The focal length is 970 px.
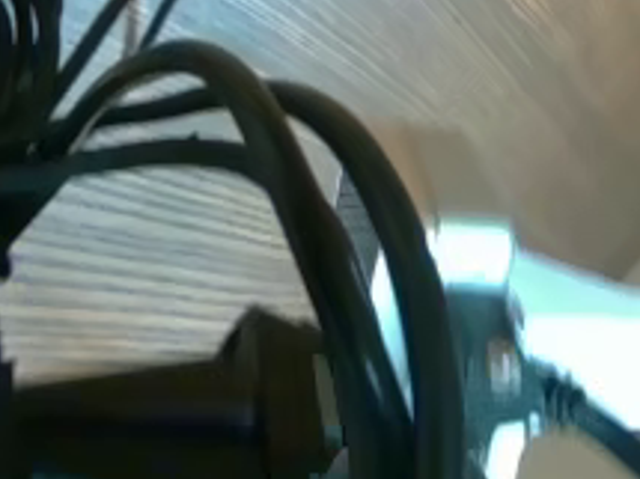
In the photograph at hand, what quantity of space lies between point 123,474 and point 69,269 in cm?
18.2

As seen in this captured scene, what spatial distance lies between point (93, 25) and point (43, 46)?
18 mm

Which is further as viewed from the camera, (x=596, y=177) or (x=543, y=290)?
(x=596, y=177)

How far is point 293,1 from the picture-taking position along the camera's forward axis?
0.319 metres

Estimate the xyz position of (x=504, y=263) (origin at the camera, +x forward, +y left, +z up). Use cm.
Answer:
(15.1, -2.9, -0.4)

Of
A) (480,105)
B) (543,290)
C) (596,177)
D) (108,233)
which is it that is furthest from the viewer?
(596,177)

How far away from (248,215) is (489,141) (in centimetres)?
16.4

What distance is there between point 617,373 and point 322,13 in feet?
0.665

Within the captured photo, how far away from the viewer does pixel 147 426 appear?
18.4cm

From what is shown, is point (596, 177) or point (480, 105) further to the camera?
point (596, 177)

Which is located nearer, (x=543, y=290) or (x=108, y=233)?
(x=543, y=290)

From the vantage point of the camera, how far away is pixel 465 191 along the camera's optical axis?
0.160 m

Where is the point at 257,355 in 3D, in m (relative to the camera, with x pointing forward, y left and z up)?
(0.205, 0.012, -0.024)

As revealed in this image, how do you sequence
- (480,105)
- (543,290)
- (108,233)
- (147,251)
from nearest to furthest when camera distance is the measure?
(543,290) → (108,233) → (147,251) → (480,105)

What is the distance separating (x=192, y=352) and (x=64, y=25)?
0.717ft

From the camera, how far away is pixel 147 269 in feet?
1.243

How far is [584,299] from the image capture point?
158 mm

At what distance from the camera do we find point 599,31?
0.502 meters

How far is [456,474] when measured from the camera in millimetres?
79

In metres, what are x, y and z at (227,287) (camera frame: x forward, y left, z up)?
(0.432, 0.039, -0.020)

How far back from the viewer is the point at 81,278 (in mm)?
354

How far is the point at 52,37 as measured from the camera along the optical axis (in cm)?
25.6

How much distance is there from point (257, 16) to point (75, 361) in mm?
163
